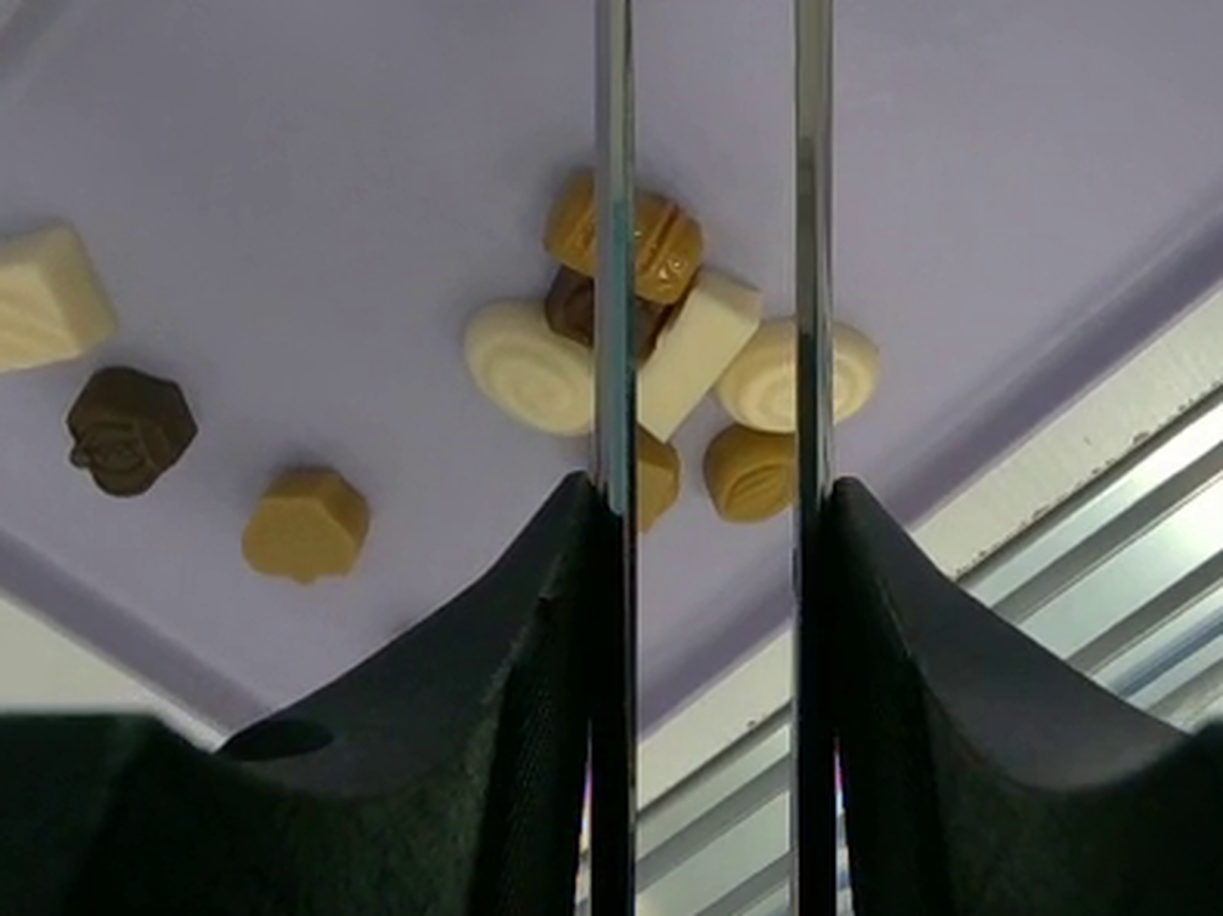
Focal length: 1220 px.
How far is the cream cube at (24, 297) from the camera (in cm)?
25.5
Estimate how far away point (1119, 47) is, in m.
0.26
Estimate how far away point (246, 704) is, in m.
0.32
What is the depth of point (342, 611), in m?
0.31
